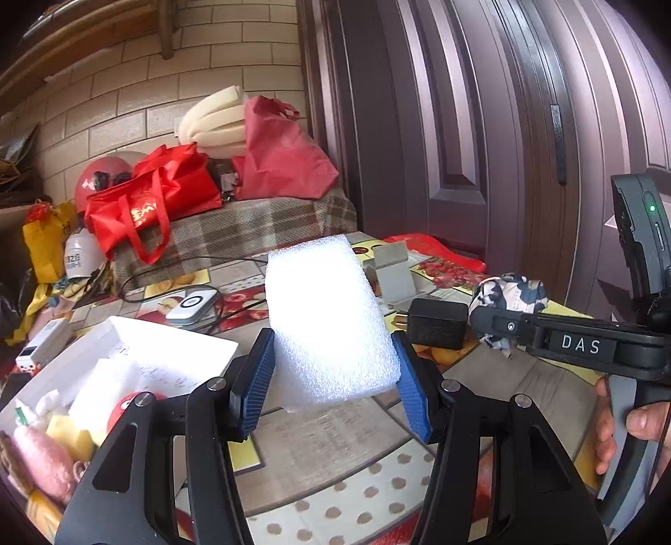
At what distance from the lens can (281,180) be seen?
2.116 feet

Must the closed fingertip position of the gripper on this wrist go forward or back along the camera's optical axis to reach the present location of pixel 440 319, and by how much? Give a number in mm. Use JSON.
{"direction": "forward", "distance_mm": 107}

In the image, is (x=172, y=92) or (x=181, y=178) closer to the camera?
(x=181, y=178)

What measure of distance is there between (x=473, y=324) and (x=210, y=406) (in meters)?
0.166

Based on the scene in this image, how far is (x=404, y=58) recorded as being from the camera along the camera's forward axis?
1.989 feet

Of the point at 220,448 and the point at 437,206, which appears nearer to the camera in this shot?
the point at 220,448

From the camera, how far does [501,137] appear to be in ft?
1.460

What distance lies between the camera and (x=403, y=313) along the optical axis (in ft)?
1.051

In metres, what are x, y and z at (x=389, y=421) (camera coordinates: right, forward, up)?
(0.044, 0.173, -0.113)

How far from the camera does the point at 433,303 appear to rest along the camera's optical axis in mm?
267

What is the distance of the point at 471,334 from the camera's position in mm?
260

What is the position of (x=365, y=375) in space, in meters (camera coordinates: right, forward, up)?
(0.014, 0.104, -0.043)

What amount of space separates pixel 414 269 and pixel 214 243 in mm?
503

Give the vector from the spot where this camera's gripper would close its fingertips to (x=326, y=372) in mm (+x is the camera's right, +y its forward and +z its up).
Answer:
(-2, -23, -8)

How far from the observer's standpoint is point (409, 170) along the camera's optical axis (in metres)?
0.779

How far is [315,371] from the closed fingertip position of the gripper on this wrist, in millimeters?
25

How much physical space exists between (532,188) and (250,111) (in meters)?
0.679

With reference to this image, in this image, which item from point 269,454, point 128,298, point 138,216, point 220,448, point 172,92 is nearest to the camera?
point 220,448

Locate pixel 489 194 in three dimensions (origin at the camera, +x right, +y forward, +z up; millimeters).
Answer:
(396, 543, 202)

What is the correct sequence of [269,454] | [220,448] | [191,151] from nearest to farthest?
[220,448], [269,454], [191,151]

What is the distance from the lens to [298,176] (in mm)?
644

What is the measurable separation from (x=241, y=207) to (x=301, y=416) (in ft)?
1.923

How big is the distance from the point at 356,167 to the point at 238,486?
799mm

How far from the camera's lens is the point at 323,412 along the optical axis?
0.619 ft

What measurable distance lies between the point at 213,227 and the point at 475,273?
24.04 inches

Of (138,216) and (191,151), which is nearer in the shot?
(138,216)

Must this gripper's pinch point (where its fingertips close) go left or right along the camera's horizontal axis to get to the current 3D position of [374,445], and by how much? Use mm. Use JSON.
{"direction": "right", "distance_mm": 31}
